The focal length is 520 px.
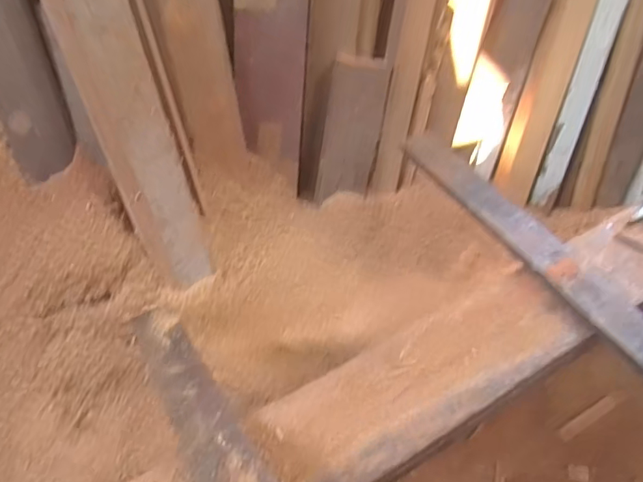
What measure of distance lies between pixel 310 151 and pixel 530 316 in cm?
67.1

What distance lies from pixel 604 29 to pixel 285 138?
2.942ft

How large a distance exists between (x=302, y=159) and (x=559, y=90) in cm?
75.2

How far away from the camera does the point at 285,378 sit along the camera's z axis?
1.12 metres

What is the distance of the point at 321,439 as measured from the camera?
752 millimetres

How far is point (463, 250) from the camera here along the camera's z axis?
1517 mm

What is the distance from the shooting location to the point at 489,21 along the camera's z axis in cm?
135.5

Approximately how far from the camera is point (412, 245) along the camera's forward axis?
4.674 ft

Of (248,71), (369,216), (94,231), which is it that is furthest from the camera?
(369,216)

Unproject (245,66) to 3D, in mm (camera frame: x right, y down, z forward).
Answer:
(-172, -393, 1166)

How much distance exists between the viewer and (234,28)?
3.684ft

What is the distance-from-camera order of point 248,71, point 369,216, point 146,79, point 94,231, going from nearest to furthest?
point 146,79
point 94,231
point 248,71
point 369,216

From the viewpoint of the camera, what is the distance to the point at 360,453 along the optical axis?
2.413ft

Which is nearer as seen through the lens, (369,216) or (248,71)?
(248,71)

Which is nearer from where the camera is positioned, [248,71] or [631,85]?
[248,71]

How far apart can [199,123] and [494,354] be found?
783mm

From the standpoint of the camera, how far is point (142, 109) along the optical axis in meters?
0.95

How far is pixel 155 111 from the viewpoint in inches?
37.83

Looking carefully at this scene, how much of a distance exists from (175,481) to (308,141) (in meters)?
0.86

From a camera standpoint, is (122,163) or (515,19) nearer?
(122,163)

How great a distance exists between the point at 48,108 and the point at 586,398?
4.858ft

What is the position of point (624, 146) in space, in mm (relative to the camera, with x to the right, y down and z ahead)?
(934, -292, 1598)

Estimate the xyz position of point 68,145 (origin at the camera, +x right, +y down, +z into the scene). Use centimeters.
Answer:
(-51.2, -19.3, 104.7)
